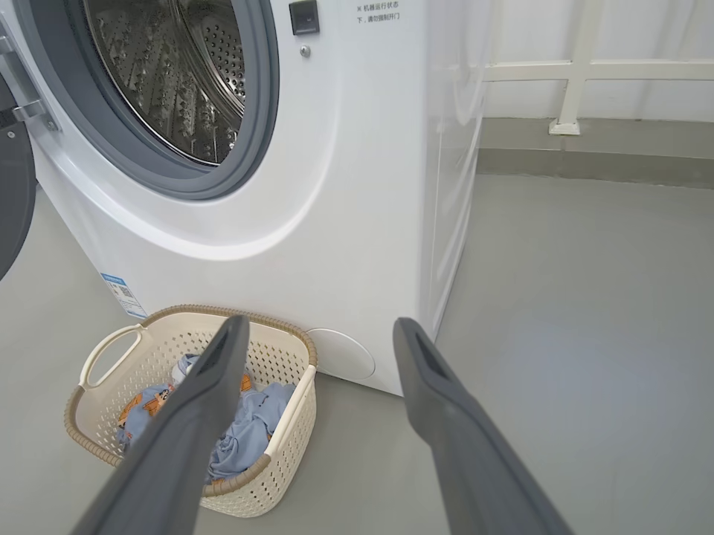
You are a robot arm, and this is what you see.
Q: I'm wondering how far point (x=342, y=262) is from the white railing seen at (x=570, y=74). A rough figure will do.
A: About 88 cm apart.
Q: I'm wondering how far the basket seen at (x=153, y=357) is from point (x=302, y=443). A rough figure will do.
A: About 26 cm apart.
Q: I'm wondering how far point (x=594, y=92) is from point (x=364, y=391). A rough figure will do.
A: About 102 cm apart.
